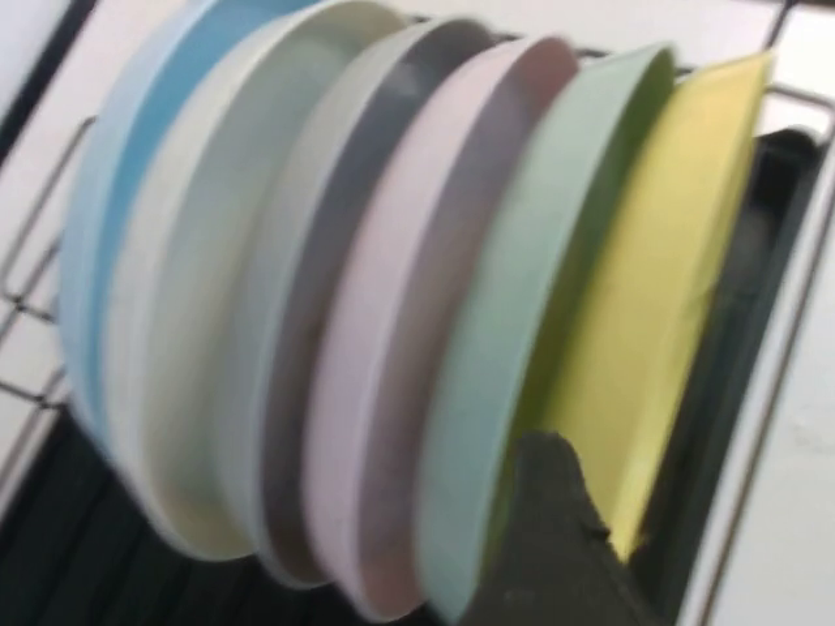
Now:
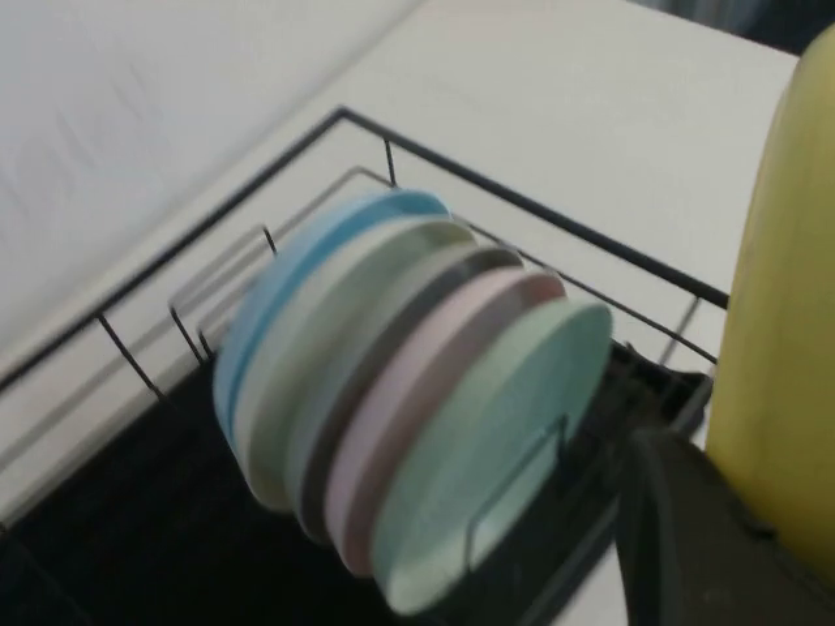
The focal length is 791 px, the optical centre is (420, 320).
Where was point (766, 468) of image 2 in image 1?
on the gripper
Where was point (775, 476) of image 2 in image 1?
on the gripper
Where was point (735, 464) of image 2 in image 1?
on the gripper
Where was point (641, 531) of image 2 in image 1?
on the gripper
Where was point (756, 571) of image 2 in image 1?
on the gripper
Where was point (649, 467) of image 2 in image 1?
on the gripper
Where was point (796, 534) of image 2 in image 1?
on the gripper
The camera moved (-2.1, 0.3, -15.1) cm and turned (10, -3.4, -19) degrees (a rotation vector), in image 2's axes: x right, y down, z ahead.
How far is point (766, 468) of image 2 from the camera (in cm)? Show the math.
In image 1: it moves with the camera, so can't triangulate
Depth by eye ~ 9.2 cm
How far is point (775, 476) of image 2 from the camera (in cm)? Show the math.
In image 1: it moves with the camera, so can't triangulate
Depth by eye ~ 9.2 cm
